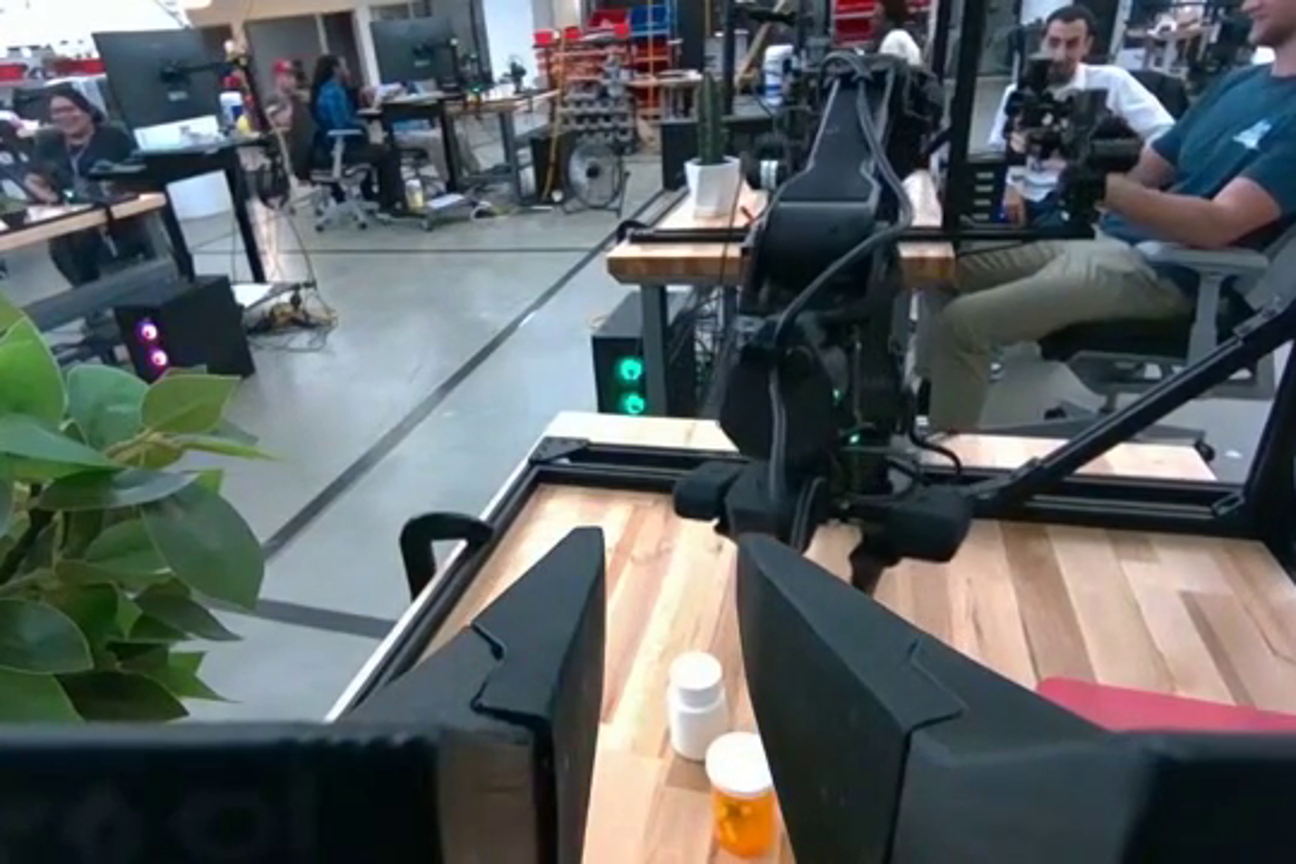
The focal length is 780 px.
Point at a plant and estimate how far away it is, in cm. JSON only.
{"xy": [37, 541], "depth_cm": 20.5}
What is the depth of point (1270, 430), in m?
0.682
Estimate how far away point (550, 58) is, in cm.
619.2
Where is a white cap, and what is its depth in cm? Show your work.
Location: (735, 754)
Opposite edges: (727, 733), (745, 798)
Size in the image = sqrt((745 - 727)^2 + (798 - 733)^2) = 67 px
Physical size ≈ 4.1 cm
Depth = focal length * physical size / size in the image = 780 * 4.1 / 67 = 47.7 cm
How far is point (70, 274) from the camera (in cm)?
345.8
